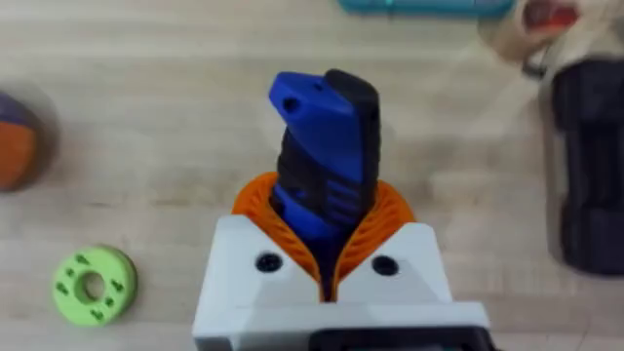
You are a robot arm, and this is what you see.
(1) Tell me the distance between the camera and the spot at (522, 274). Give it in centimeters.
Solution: 44.9 centimeters
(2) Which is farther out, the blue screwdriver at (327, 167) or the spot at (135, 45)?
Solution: the spot at (135, 45)
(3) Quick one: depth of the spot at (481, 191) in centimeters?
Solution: 46.2 centimeters
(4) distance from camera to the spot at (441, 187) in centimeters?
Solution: 46.3 centimeters
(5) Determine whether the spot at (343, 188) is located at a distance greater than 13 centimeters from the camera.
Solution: yes
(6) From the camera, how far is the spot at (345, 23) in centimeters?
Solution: 48.7 centimeters
